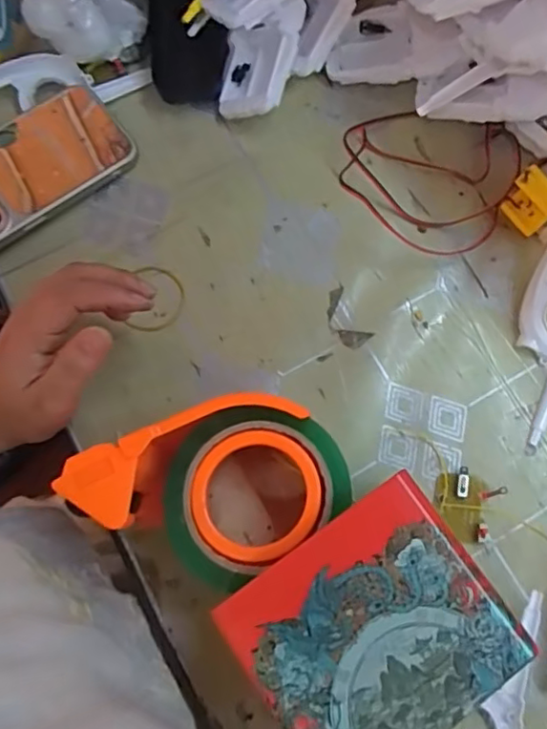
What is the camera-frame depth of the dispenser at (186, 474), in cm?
36.0
